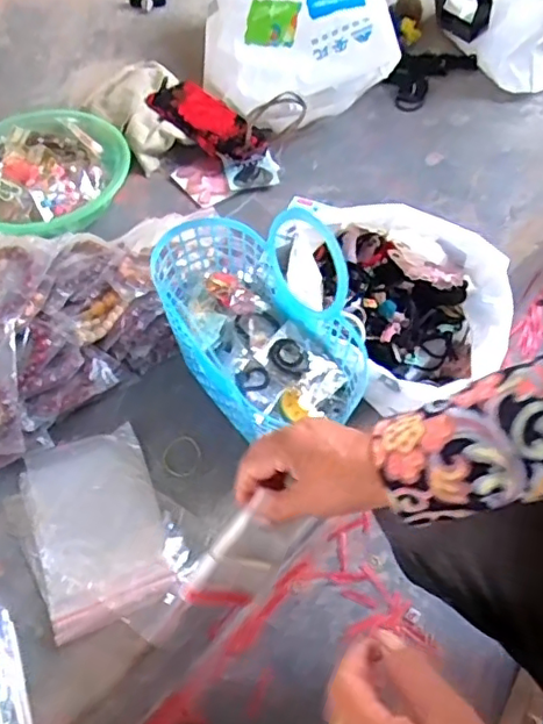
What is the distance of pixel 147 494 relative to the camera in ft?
2.354

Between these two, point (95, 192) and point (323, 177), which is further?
point (323, 177)

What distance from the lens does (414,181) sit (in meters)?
0.991

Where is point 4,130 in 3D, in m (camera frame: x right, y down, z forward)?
(-0.391, -0.340, 0.966)

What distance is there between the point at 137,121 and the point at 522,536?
32.75 inches

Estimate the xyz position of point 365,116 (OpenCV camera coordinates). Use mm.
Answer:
(159, -413, 1065)

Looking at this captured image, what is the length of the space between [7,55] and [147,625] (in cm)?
104.6

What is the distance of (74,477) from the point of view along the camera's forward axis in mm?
728

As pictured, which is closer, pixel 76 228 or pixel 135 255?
pixel 135 255

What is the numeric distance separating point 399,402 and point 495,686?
0.362 meters

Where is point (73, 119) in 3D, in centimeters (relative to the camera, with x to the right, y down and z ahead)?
(-29.1, -36.0, 96.4)

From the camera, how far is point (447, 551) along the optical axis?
513mm

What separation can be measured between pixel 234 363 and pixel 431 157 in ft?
1.770

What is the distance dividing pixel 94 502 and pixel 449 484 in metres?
0.429

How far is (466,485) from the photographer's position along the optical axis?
1.357 ft

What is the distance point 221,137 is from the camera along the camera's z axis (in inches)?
38.25

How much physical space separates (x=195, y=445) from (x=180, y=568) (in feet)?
0.446

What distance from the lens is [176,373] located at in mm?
796

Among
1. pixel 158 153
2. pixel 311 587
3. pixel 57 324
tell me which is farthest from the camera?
pixel 158 153

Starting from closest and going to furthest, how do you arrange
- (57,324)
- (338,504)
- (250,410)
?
1. (338,504)
2. (250,410)
3. (57,324)

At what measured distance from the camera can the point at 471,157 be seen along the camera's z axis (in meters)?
0.975

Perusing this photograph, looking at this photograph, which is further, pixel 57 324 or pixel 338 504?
pixel 57 324

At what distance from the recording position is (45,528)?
698mm
